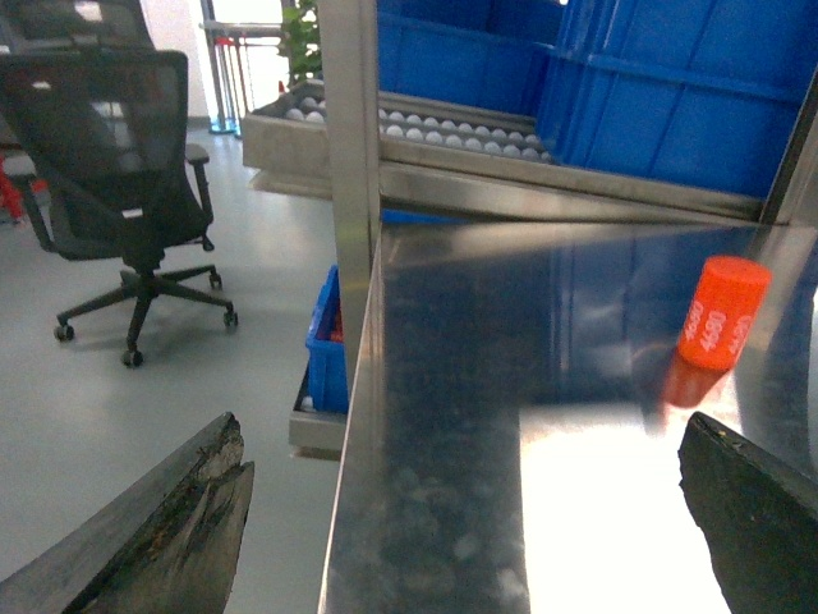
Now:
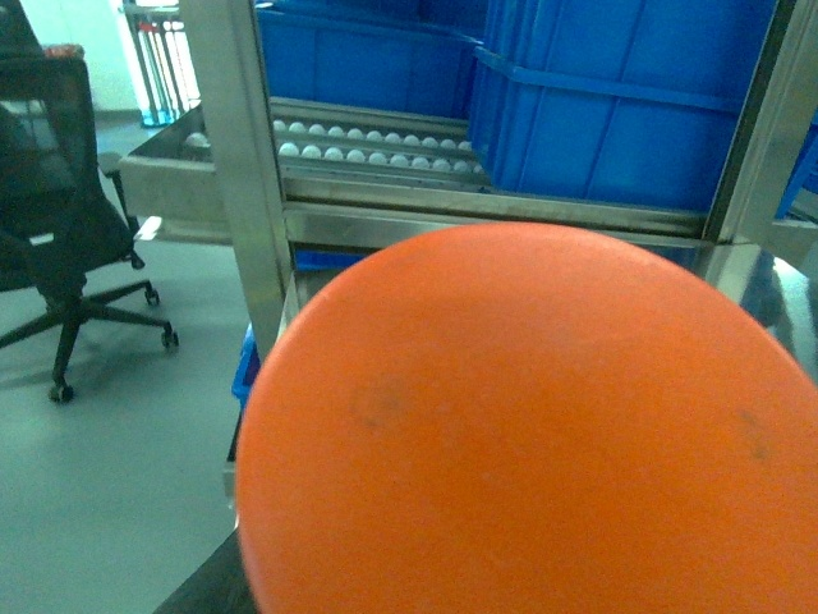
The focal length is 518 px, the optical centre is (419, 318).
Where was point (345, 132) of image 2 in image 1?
[422, 120]
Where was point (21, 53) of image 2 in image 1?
[132, 46]
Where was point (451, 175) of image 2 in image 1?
[521, 158]
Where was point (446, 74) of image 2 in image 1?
[517, 74]
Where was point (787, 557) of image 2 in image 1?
out of view
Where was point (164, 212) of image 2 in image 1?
[272, 166]
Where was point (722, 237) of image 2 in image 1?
[780, 219]
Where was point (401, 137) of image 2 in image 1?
[473, 128]
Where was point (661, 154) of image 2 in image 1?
[723, 140]
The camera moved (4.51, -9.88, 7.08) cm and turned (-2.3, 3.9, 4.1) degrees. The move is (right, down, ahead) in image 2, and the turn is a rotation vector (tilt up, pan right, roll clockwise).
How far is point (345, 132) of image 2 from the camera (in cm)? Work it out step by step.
Match in image 1: (422, 120)
Lens distortion: small
With the camera's turn undone = (422, 120) rotated by (2.3, -3.9, -4.1) degrees = (371, 97)
Parallax in y = 97 − 132 = -35 px
Pixels from centre = 97 − 318 = -221 px
Depth = (focal length × move down − pixels from centre × move ahead) ÷ parallax = (518 × (-9.88) − (-221) × 7.08) ÷ (-35) = (-5117.84 − (-1564.68)) ÷ (-35) = -3553.16 ÷ (-35) = 101.5 cm
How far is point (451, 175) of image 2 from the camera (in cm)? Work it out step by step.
Match in image 1: (521, 158)
Lens distortion: small
With the camera's turn undone = (521, 158) rotated by (2.3, -3.9, -4.1) degrees = (474, 131)
Parallax in y = 131 − 175 = -44 px
Pixels from centre = 131 − 318 = -187 px
Depth = (focal length × move down − pixels from centre × move ahead) ÷ parallax = (518 × (-9.88) − (-187) × 7.08) ÷ (-44) = (-5117.84 − (-1323.96)) ÷ (-44) = -3793.88 ÷ (-44) = 86.2 cm
